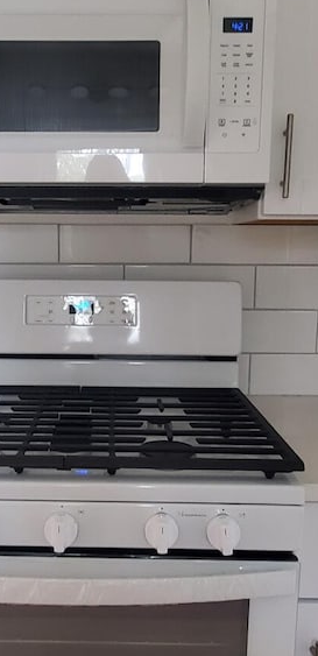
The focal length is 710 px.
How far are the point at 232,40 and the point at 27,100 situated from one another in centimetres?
37

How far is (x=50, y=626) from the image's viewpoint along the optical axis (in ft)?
3.54

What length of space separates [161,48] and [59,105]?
0.65 feet

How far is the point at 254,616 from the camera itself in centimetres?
108

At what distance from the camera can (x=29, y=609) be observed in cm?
107

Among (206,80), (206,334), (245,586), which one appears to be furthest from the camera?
(206,334)

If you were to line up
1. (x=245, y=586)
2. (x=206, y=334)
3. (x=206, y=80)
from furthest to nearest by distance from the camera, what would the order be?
(x=206, y=334), (x=206, y=80), (x=245, y=586)

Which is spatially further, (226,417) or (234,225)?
(234,225)

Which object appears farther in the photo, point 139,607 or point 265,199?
point 265,199

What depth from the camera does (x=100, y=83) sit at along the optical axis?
4.14 feet

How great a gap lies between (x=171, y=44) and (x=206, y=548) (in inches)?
33.0

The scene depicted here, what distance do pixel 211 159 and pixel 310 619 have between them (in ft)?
2.65

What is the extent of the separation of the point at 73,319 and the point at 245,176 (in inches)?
19.4

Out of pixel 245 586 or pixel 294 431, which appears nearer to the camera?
pixel 245 586

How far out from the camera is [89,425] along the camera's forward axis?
126 cm

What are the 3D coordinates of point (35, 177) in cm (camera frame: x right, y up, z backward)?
(-22, 26, -125)

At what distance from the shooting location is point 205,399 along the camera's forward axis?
4.94 feet

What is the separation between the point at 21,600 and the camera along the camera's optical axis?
3.40ft

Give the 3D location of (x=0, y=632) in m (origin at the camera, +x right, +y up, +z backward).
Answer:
(-0.25, -0.48, -1.08)

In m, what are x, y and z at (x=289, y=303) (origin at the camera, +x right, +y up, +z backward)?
(0.31, 0.05, -1.73)

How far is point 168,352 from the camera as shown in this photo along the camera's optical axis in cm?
155

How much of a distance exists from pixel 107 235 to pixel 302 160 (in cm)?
48

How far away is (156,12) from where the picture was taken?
49.1 inches
